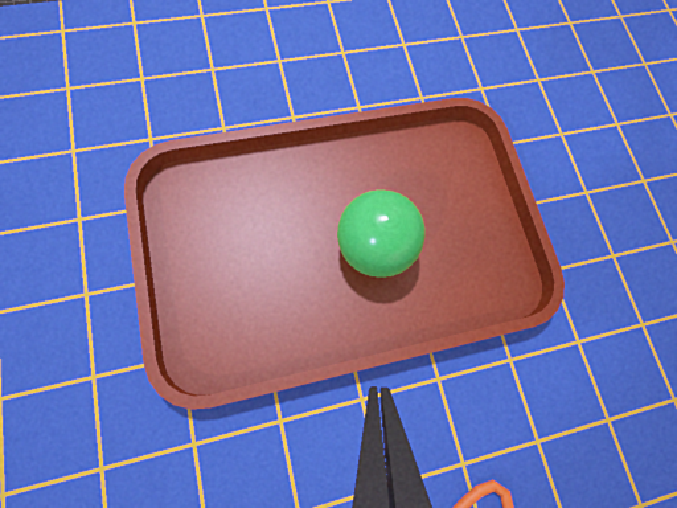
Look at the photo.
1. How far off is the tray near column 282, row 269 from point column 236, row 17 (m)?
0.167 meters
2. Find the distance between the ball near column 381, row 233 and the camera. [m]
0.186 meters
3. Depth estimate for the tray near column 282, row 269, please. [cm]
22.0 centimeters
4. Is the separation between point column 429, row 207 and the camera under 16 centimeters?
nope
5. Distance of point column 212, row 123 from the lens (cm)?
24.3 centimeters
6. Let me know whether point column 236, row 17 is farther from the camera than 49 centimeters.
nope
